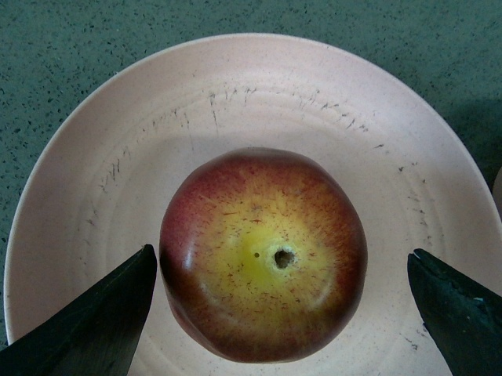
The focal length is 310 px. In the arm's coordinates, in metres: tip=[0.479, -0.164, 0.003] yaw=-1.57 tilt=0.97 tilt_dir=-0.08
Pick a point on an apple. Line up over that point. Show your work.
Apple: at (263, 254)
Where the gripper would land: (277, 258)
Gap right in the image ≈ -0.006 m
Gap up in the image ≈ -0.002 m
Image right, in the arm's axes = (cos(yaw), sin(yaw)) = (cos(-1.57), sin(-1.57)) = (0.001, -1.000)
Image up, in the arm's axes = (-sin(yaw), cos(yaw)) = (1.000, 0.001)
Move = gap right · image right + gap up · image up = -0.006 · (0.001, -1.000) + (-0.002) · (1.000, 0.001) = (-0.002, 0.006) m
Goal = tip + move = (0.479, -0.164) + (-0.002, 0.006) = (0.477, -0.158) m
Length of the move = √((-0.002)² + 0.006²) = 0.006 m
Lined up before moving (within 0.02 m)? 0.006 < 0.02, so yes
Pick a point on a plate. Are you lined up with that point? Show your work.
Plate: at (205, 98)
Where the gripper would land: (277, 258)
Gap right in the image ≈ -0.030 m
Gap up in the image ≈ 0.102 m
Image right, in the arm's axes = (cos(yaw), sin(yaw)) = (cos(-1.57), sin(-1.57)) = (0.001, -1.000)
Image up, in the arm's axes = (-sin(yaw), cos(yaw)) = (1.000, 0.001)
Move = gap right · image right + gap up · image up = -0.030 · (0.001, -1.000) + 0.102 · (1.000, 0.001) = (0.102, 0.030) m
Goal = tip + move = (0.479, -0.164) + (0.102, 0.030) = (0.581, -0.134) m
Length of the move = √(0.102² + 0.030²) = 0.106 m
Lined up (within 0.02 m)? 0.106 ≥ 0.02, so no
